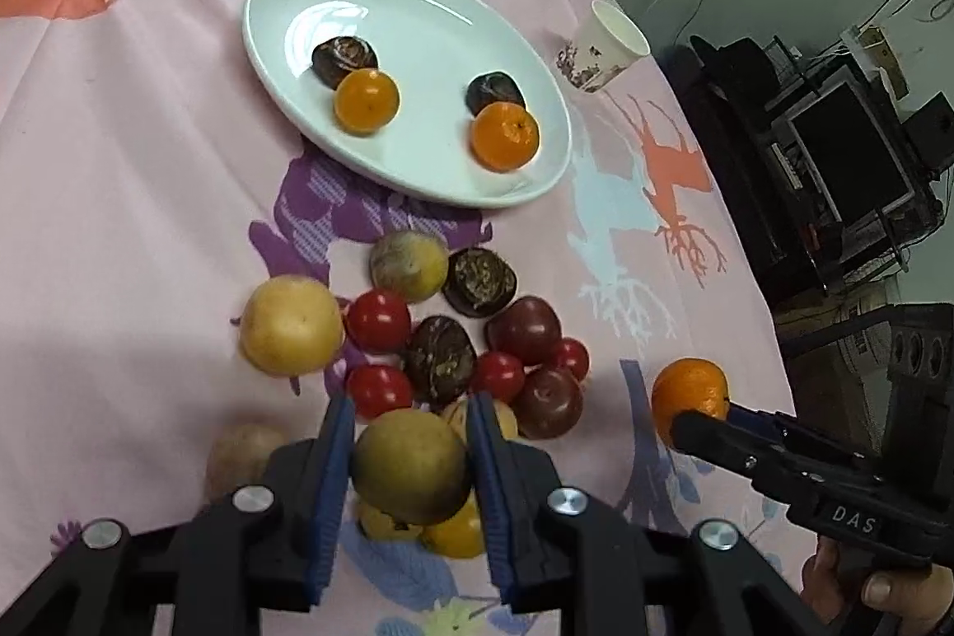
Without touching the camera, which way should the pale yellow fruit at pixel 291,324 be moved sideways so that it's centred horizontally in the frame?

right

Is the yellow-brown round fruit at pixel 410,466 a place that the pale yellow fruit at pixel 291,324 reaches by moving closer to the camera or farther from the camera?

closer

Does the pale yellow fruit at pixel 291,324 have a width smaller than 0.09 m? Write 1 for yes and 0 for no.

1

